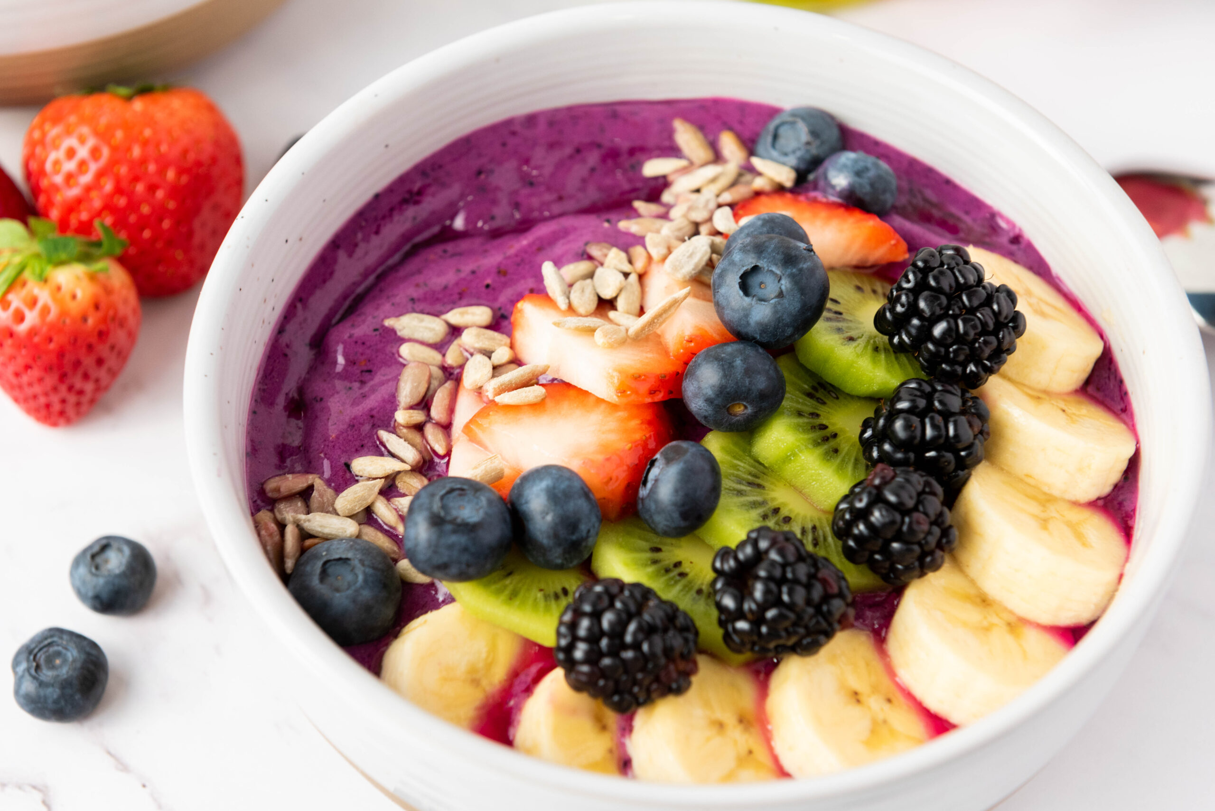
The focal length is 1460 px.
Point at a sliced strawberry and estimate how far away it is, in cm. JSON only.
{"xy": [576, 441], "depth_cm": 23.0}
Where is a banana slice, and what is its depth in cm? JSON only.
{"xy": [964, 647], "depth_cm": 20.9}
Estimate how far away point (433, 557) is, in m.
0.21
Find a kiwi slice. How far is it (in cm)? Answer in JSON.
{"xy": [771, 509], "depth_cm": 22.4}
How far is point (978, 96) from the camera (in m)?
0.25
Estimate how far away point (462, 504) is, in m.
0.21
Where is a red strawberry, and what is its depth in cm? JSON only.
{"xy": [140, 177], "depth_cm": 28.7}
